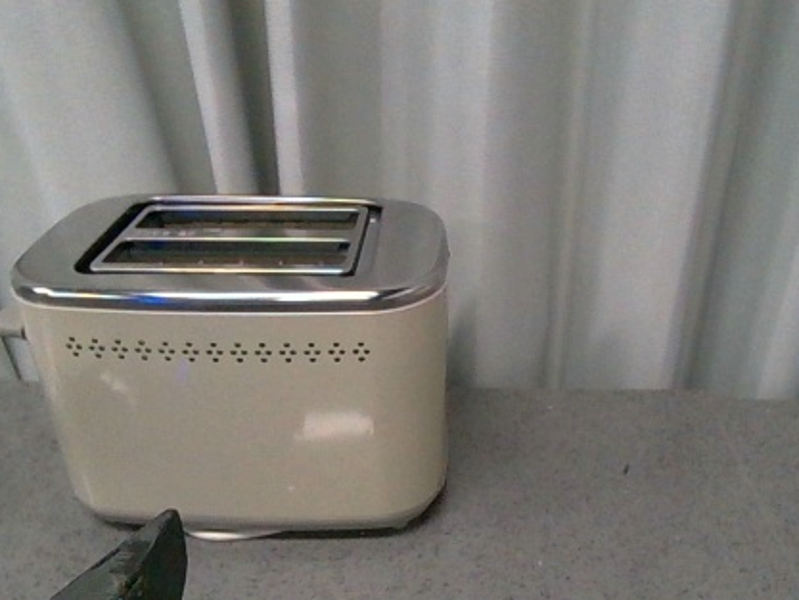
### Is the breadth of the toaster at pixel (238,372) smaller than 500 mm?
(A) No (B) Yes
B

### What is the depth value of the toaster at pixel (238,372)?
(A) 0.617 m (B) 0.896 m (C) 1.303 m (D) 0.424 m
D

